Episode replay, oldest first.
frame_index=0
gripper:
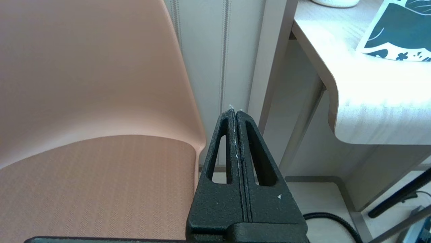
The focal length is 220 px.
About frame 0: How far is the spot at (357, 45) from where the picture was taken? 27.7cm
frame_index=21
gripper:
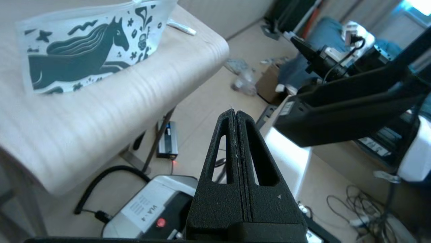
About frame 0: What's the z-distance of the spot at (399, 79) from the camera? 23.5cm
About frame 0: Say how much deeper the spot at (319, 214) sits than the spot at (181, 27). 38.2cm
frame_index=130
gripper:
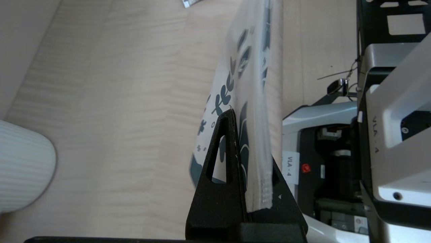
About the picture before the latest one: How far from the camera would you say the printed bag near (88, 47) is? 23.7cm
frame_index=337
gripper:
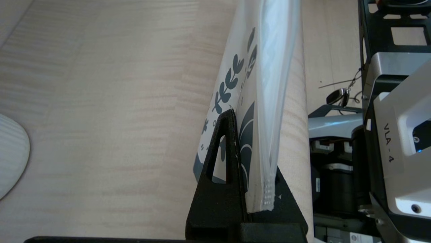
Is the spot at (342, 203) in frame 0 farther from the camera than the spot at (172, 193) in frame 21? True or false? true
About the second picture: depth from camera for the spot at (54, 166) 21.5cm
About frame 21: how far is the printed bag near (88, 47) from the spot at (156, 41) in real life 13.6cm
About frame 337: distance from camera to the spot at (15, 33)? 27.4cm
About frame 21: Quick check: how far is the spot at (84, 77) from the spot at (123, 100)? 5.2cm
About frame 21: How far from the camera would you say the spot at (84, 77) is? 26.2cm
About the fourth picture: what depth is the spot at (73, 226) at 17.6cm
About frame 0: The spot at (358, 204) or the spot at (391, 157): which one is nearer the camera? the spot at (391, 157)
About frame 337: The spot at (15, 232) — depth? 17.7cm
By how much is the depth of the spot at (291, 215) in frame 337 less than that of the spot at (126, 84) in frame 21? 23.4cm
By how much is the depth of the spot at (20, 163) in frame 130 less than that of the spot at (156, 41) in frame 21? 13.5cm
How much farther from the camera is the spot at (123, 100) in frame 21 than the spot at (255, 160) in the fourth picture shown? 21.2cm
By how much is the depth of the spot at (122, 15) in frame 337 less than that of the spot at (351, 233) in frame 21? 115.9cm
